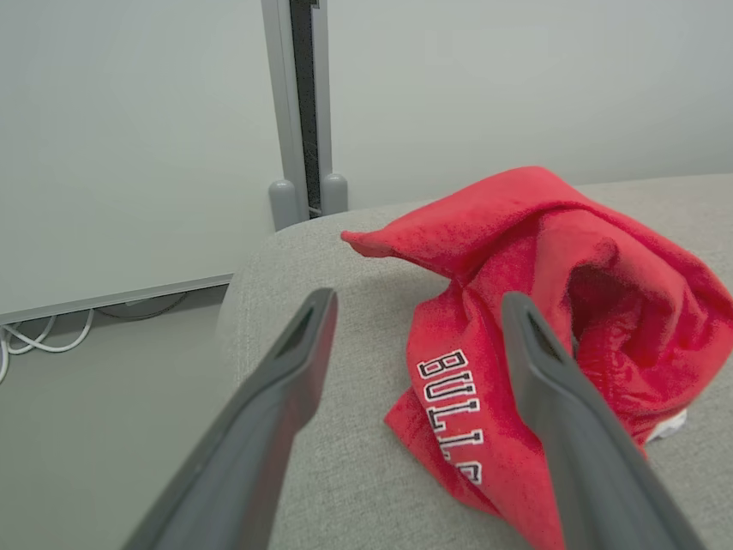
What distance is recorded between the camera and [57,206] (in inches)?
23.21

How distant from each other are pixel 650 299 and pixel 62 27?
0.60m

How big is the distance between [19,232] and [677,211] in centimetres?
78.5

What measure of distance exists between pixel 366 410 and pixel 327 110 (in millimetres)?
485

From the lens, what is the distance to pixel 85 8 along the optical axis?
465 mm

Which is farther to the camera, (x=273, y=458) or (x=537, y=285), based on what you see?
(x=537, y=285)

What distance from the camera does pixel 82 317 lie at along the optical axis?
2.512 ft

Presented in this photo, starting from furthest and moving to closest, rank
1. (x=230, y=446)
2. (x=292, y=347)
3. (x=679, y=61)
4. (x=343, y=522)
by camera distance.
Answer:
(x=679, y=61) → (x=343, y=522) → (x=292, y=347) → (x=230, y=446)

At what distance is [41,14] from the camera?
45.9 centimetres

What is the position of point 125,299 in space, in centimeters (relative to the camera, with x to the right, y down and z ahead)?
(-37.7, 3.8, 70.6)

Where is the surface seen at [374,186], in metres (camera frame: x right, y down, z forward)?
(0.013, -0.145, 0.697)

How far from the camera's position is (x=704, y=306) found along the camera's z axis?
0.508 ft

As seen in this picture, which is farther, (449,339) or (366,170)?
(366,170)

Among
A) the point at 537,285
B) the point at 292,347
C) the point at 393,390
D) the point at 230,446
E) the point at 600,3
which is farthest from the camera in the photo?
the point at 600,3

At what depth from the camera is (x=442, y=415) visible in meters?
0.17

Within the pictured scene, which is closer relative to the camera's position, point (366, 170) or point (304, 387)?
point (304, 387)

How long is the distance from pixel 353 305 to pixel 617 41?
0.65 m

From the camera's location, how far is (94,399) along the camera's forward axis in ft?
2.12

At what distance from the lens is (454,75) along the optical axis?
600 millimetres

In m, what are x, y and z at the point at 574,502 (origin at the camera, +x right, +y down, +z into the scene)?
(0.033, 0.036, 0.061)

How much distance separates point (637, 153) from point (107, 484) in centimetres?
102.5

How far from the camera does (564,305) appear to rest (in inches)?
5.98

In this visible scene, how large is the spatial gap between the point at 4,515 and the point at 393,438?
583 mm
